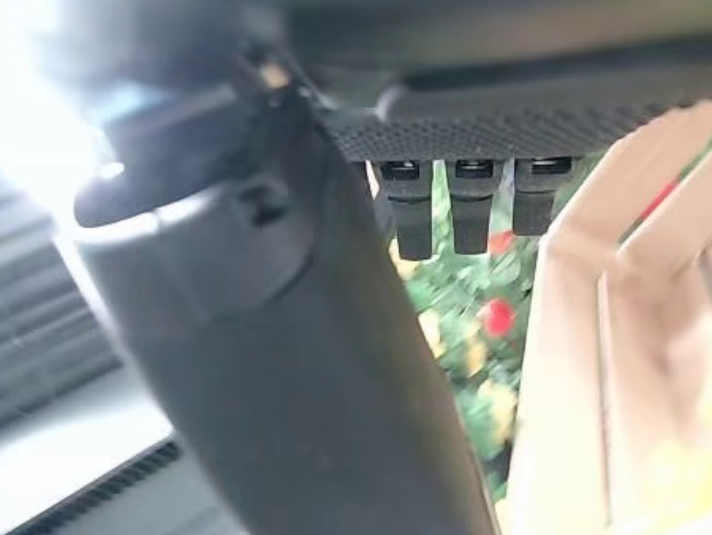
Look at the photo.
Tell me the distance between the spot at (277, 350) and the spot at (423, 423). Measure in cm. 2.7 centimetres
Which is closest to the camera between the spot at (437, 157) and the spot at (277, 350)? The spot at (277, 350)
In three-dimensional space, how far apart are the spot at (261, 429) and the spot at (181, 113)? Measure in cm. 4.1 centimetres
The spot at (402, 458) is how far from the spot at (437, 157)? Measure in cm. 5.1 centimetres
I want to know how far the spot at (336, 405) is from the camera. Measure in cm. 6.6 centimetres
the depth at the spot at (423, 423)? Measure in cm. 7.2 centimetres
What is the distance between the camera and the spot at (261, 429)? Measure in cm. 6.6 centimetres
